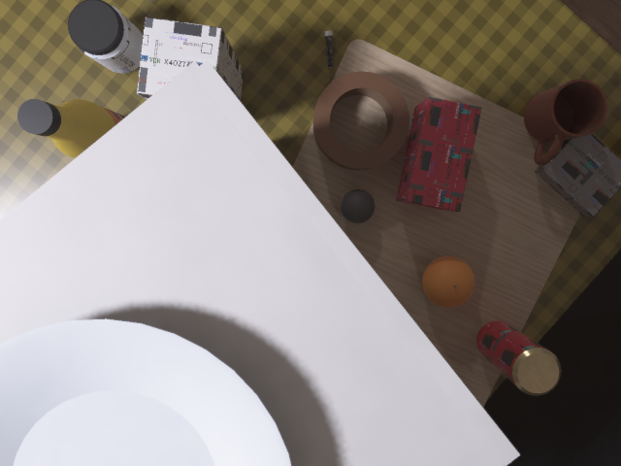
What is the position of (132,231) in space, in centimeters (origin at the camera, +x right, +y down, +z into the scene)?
(-8.8, -0.1, 27.2)

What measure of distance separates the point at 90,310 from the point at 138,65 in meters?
0.491

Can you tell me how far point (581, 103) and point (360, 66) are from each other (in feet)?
0.901

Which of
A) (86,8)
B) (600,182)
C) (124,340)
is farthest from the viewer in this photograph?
(600,182)

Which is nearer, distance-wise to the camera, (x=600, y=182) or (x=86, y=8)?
(x=86, y=8)

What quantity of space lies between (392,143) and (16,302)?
1.565 ft

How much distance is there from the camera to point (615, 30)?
1.621 metres

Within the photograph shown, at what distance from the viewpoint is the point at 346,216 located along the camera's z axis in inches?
26.79

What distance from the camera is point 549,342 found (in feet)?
3.956

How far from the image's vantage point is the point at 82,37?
597mm

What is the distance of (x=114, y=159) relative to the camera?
0.269 meters

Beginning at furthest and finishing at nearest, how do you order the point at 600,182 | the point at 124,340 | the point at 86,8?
1. the point at 600,182
2. the point at 86,8
3. the point at 124,340

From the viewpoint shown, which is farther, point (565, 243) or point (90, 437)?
point (565, 243)

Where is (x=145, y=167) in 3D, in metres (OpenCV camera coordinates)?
(-0.081, -0.032, 0.270)

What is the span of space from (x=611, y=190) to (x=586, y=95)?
12.4 centimetres

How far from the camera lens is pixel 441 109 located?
62.5 cm

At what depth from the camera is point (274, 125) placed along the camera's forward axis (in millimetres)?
704

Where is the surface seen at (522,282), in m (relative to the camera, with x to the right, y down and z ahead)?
(0.277, 0.064, 0.722)

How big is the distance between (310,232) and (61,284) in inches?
4.97

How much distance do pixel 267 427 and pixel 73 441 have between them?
3.94 inches

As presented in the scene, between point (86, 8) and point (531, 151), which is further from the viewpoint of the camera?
point (531, 151)

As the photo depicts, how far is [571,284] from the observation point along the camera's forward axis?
72.4 centimetres

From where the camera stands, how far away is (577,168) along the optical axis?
2.248ft
